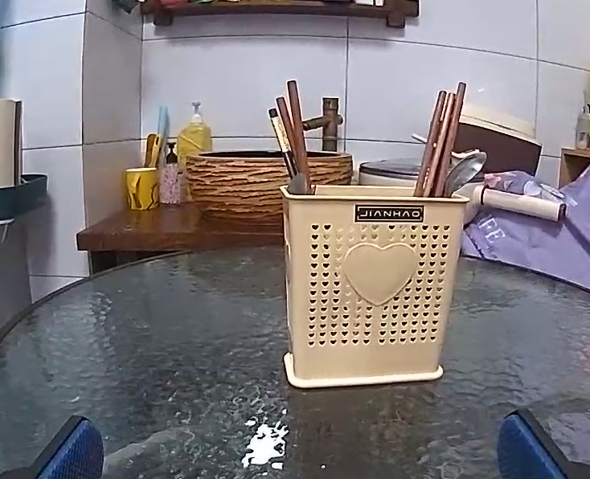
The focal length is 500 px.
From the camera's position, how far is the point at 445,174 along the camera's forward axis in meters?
0.416

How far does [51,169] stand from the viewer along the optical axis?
100.9cm

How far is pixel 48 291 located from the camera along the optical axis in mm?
1068

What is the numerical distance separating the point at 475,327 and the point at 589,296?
0.241m

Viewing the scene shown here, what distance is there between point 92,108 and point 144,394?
85.4 cm

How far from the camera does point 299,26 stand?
4.343 feet

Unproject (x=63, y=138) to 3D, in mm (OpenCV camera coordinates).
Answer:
(-512, -230, 994)

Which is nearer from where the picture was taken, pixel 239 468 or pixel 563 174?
pixel 239 468

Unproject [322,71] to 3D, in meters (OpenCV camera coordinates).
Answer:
(0.078, -0.479, 1.352)

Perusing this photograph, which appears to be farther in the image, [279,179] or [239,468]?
[279,179]

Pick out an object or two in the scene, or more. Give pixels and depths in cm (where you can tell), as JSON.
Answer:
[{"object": "round glass table", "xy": [142, 378]}, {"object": "cream plastic utensil holder", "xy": [371, 289], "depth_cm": 37.3}, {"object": "wooden shelf", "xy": [283, 8], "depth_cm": 124.7}, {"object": "metal spoon", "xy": [465, 173]}]

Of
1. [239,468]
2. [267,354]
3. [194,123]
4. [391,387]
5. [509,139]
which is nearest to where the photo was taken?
[239,468]

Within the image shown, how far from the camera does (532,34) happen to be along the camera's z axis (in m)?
1.311

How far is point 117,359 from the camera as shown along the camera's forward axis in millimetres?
433

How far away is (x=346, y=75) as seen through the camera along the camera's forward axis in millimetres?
1353

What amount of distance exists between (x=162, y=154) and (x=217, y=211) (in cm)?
39.7

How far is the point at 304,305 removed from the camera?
14.67 inches

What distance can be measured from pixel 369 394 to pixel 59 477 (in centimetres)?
32.4
